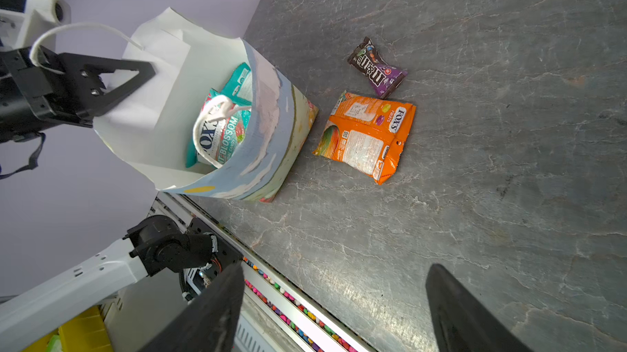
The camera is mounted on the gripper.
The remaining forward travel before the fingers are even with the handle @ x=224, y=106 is 269 mm.
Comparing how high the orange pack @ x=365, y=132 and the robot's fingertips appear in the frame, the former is higher.
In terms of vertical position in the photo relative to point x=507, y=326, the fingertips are further up.
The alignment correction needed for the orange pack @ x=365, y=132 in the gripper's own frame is 51 mm right and 63 mm down.
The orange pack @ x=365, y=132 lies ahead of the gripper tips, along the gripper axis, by 291 mm.
